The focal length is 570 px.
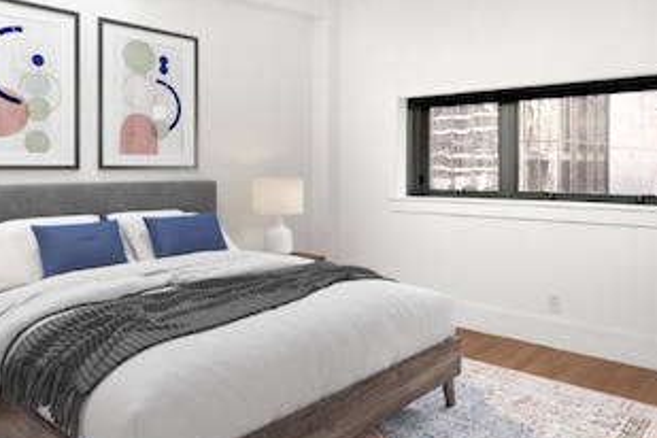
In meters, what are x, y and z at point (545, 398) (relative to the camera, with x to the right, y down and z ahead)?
(1.11, 0.90, 2.90)

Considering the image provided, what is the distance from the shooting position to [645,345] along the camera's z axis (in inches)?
129

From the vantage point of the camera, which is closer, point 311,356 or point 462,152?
point 311,356

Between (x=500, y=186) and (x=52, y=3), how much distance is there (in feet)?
10.5

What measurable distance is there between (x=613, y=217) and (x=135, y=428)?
9.56ft

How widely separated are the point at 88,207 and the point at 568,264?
119 inches

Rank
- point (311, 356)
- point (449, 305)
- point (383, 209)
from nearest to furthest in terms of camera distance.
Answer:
1. point (311, 356)
2. point (449, 305)
3. point (383, 209)

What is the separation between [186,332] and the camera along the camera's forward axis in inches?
79.2

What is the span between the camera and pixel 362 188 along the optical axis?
15.7 feet

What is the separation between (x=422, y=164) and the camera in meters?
4.63

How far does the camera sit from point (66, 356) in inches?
76.2

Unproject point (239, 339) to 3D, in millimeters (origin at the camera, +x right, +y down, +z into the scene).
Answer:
(-291, 394, 1976)

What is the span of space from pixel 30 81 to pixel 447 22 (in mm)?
2793

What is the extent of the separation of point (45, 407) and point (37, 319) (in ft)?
1.42

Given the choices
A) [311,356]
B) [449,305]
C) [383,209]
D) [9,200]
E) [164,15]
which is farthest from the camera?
[383,209]

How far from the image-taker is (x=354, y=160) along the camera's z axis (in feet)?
15.9

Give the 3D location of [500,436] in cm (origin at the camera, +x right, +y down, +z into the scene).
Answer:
(77, 95, 253)

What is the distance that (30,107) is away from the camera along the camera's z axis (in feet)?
11.1

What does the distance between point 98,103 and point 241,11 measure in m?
1.38

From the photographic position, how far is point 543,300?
373cm

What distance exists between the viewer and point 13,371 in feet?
6.87

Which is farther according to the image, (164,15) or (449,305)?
(164,15)

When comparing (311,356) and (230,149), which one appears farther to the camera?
(230,149)
